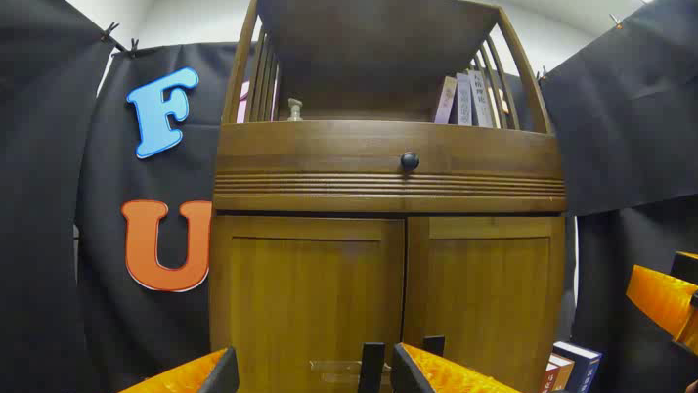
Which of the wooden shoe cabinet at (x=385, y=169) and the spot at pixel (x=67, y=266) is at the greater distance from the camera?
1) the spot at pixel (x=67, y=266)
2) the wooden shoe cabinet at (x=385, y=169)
1

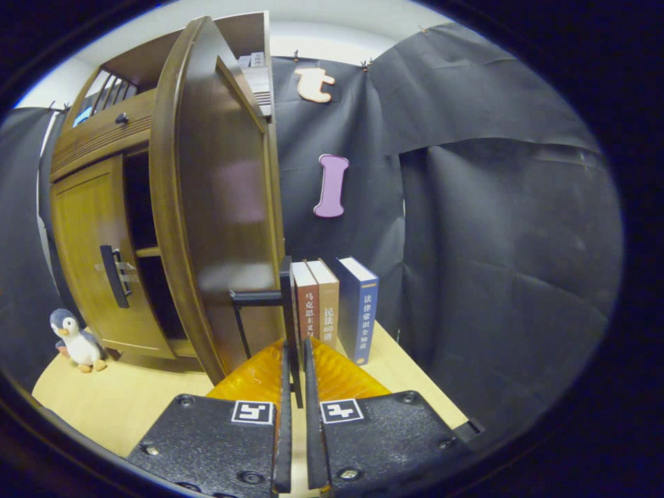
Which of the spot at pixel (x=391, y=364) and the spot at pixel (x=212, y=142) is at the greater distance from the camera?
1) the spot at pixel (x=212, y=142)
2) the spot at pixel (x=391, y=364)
2

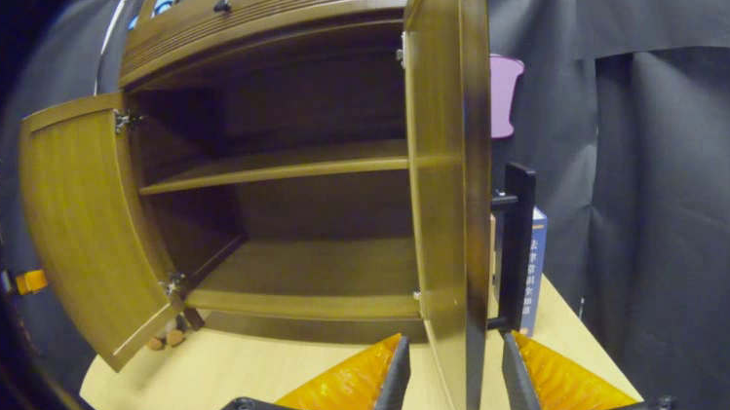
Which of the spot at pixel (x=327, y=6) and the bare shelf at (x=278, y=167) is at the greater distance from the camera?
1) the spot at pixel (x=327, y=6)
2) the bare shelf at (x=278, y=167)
2

